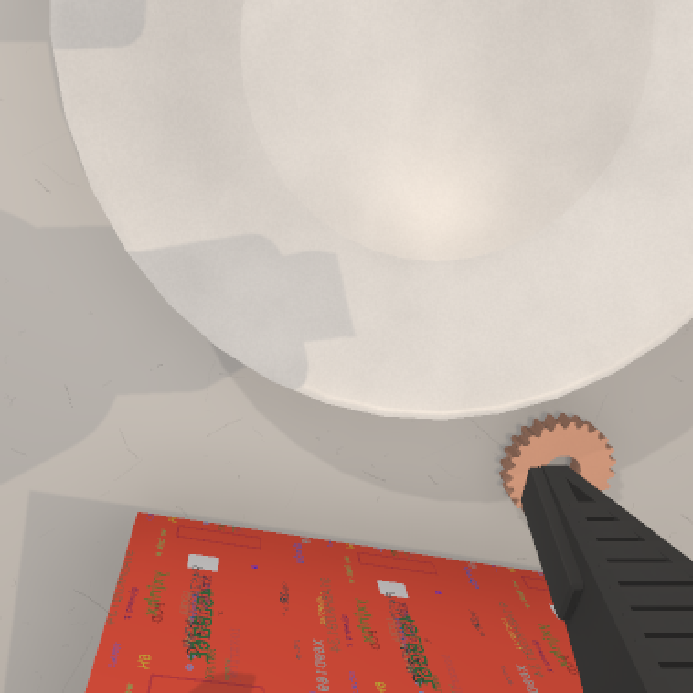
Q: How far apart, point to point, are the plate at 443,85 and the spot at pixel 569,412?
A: approx. 11.3 centimeters
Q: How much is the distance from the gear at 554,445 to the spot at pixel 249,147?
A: approx. 13.3 centimeters
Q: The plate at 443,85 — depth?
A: approx. 18.0 centimeters
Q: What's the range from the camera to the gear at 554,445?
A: approx. 21.8 centimeters
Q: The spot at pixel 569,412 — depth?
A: approx. 22.3 centimeters
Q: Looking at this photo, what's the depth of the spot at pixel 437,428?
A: approx. 21.9 centimeters
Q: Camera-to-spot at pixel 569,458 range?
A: approx. 22.9 centimeters
